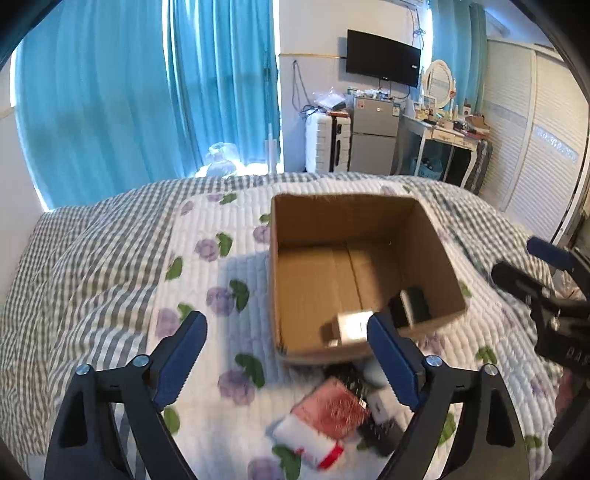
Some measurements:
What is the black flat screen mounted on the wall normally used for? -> It is normally used for watching shows and films.
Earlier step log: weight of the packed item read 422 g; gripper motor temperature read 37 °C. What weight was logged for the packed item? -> The packed item's logged weight was 422 g.
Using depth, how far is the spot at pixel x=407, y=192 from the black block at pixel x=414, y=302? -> roughly 31.6 cm
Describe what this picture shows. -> Gripper jaws reach over a bed with an open box and several small items on it, in a bedroom with blue curtains, a wall-mounted TV, a small fridge and a dressing table.
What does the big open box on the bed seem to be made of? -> Brown cardboard
